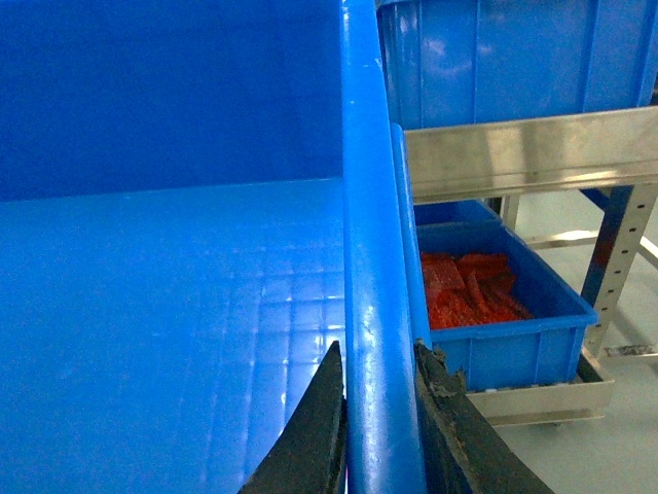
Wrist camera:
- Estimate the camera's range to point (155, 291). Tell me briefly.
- Looking through the camera, point (155, 291) is about 29.2 centimeters away.
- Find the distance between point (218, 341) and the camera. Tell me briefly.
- From the lens, point (218, 341) is about 26.8 centimeters away.
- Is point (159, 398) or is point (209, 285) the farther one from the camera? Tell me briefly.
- Between point (209, 285) and point (159, 398), the one that lies farther from the camera is point (209, 285).
